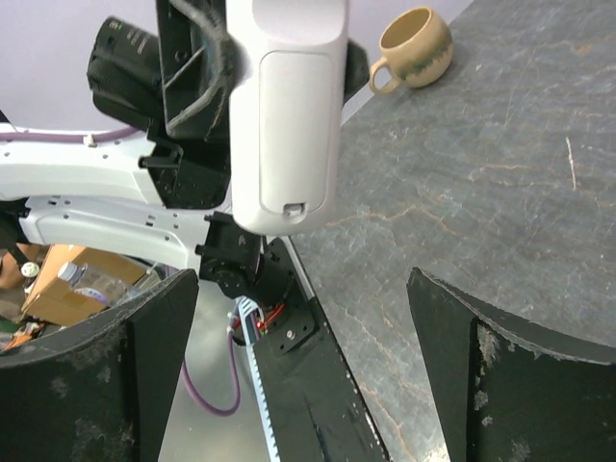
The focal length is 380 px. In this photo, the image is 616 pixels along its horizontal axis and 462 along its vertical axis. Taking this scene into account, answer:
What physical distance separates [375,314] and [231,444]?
0.793 ft

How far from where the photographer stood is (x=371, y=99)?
669mm

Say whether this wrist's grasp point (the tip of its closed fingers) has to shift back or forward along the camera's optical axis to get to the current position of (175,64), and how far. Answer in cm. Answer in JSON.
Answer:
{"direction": "forward", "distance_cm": 4.4}

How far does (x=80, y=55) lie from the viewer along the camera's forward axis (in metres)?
0.536

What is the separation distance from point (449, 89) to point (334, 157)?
0.475m

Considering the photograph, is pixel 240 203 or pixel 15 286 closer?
pixel 240 203

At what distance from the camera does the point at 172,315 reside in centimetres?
12.5

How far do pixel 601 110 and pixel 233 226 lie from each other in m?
0.416

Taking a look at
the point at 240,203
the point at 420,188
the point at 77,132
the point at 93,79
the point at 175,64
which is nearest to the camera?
the point at 240,203

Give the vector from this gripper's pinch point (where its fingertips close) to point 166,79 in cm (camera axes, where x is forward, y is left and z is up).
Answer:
(4.3, 7.0, 9.7)

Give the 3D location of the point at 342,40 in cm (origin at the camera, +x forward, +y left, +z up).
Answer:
(13.9, -1.3, 7.1)

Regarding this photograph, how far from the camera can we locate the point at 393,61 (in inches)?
21.59

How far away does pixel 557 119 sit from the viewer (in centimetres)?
41.0

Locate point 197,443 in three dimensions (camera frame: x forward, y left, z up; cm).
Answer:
(49.6, 14.4, -28.2)

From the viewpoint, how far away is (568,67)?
17.18 inches

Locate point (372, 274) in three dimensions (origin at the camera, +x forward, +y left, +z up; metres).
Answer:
(0.463, -0.081, -0.053)

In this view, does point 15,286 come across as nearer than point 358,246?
No

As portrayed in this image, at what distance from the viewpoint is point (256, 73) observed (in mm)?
134

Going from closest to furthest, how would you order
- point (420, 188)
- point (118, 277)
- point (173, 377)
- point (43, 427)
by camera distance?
point (43, 427) < point (173, 377) < point (420, 188) < point (118, 277)

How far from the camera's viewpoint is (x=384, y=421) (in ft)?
1.178

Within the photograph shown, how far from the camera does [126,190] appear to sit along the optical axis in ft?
1.142

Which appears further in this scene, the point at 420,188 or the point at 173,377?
the point at 420,188

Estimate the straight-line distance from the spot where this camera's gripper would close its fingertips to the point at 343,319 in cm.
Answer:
32.2

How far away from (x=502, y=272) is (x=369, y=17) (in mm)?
511

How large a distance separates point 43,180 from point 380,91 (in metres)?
0.471

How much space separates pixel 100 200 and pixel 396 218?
1.159ft

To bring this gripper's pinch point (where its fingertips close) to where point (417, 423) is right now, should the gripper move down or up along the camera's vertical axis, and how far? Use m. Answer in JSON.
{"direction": "down", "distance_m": 0.156}
